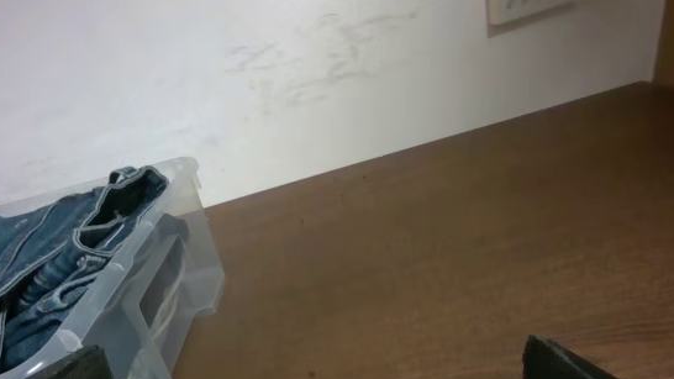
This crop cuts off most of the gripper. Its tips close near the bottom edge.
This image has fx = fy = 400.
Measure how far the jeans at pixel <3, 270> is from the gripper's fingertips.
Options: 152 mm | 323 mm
323 mm
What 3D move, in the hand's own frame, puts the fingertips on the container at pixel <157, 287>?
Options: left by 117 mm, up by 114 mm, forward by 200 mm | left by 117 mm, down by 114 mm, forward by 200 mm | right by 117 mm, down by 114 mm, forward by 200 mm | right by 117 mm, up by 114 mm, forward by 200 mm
left by 117 mm, down by 114 mm, forward by 200 mm
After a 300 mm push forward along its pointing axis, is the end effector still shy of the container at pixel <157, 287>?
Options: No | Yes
No
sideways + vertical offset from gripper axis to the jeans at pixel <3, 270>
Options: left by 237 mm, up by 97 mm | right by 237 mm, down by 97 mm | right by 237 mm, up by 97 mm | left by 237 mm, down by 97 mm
left by 237 mm, down by 97 mm
